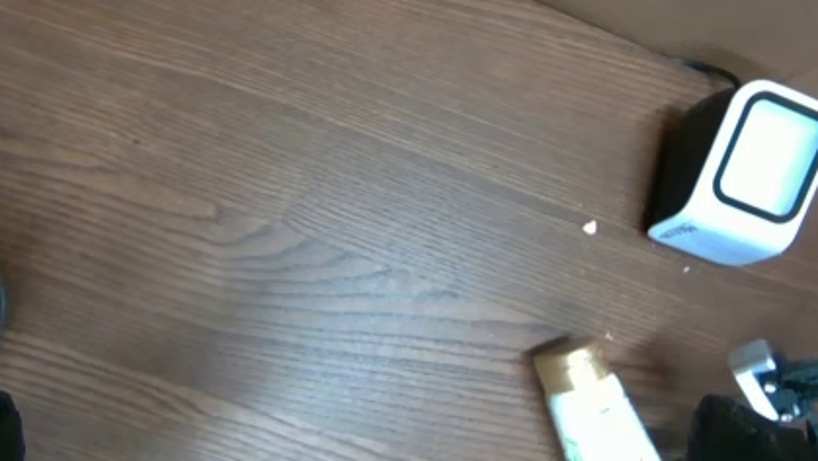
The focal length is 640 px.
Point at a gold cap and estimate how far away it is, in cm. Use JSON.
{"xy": [571, 366], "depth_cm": 44.5}
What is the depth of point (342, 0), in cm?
49.6
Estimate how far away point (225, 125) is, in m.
0.46
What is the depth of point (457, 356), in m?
0.46
